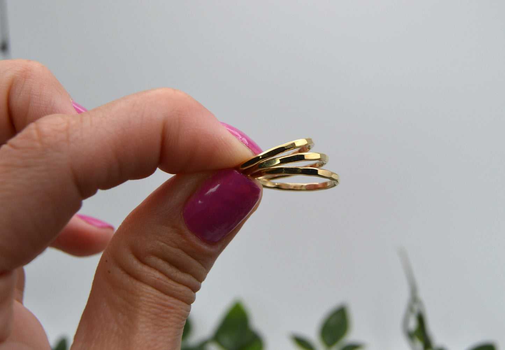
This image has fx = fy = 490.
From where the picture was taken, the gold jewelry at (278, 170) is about 9.6 cm away.
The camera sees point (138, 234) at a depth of 9.1 cm.
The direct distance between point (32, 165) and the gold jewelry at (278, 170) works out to 4.4 cm.
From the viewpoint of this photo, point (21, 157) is 7.8 cm away.
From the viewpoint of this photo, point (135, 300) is 8.9 cm away.
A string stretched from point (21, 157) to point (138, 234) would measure 2.5 cm.
